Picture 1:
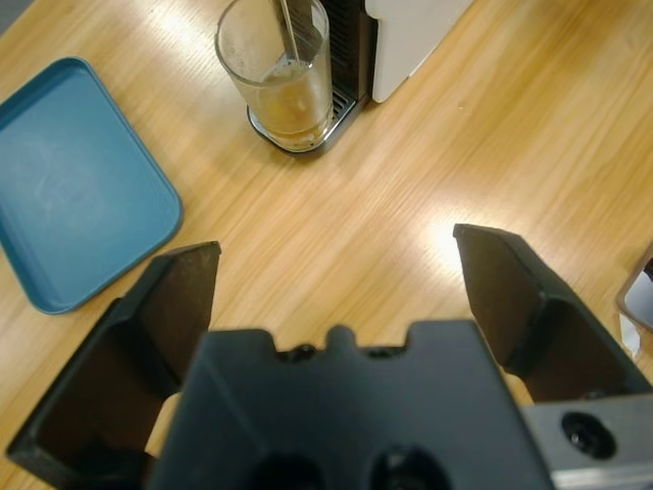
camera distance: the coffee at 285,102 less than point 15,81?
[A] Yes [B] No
[A] Yes
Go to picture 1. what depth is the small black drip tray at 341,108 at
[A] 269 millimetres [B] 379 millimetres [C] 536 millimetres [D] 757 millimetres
[A] 269 millimetres
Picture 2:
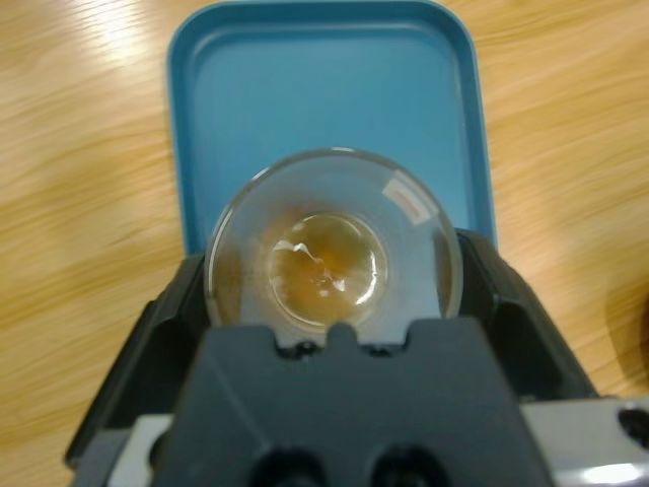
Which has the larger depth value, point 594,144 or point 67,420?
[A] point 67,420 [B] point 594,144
[B] point 594,144
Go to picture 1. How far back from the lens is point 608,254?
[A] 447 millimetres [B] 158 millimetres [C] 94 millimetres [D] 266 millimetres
[D] 266 millimetres
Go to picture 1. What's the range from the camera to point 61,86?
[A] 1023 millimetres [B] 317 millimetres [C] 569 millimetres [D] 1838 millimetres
[B] 317 millimetres
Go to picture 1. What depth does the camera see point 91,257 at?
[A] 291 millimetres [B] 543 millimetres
[A] 291 millimetres
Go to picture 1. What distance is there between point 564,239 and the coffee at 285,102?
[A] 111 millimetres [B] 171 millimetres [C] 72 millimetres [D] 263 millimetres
[D] 263 millimetres
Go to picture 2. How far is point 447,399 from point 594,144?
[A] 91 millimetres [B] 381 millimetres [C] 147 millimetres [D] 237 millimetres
[D] 237 millimetres
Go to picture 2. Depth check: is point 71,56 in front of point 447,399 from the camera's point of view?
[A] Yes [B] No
[B] No
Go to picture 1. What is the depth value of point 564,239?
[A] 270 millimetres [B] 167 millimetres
[A] 270 millimetres
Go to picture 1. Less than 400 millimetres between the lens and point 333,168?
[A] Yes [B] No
[A] Yes
